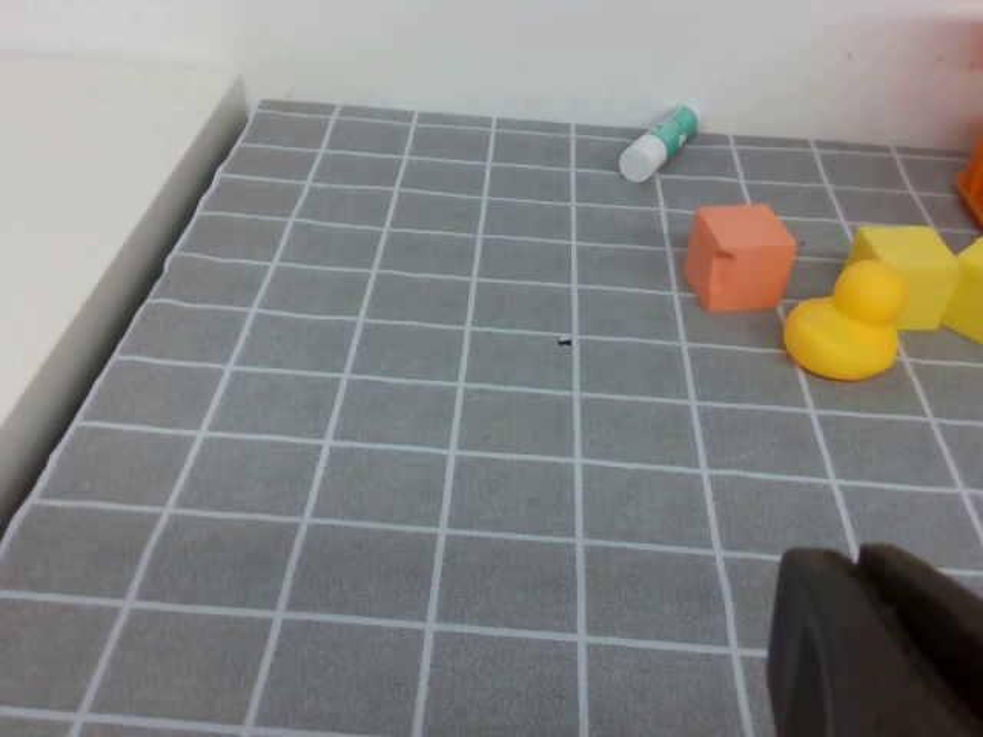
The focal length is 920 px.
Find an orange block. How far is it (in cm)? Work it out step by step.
Location: (742, 249)
Edge pixels: (687, 257), (793, 257)
Apparent span = 793 - 687 = 106 px
Physical span ~ 5.0 cm
Distance from the camera = focal length * physical span / apparent span = 920 * 5.0 / 106 = 43.4 cm
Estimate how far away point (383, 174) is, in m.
0.54
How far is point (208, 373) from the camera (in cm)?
40.0
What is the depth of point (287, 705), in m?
0.28
